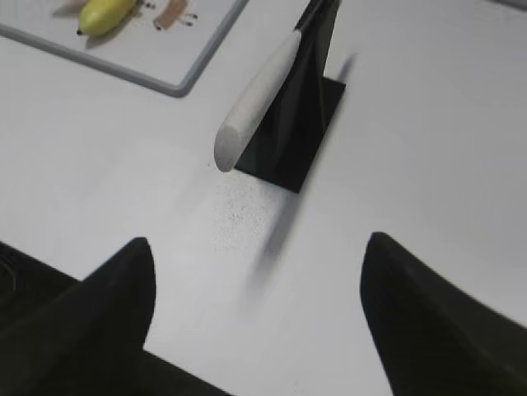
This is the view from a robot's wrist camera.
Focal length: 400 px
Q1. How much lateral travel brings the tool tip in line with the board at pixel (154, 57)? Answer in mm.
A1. Left by 120 mm.

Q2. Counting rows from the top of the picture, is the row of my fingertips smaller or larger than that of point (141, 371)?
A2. Smaller.

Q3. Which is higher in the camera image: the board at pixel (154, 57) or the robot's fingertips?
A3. The board at pixel (154, 57).

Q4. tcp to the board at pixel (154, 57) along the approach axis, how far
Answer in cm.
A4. 40.7 cm.

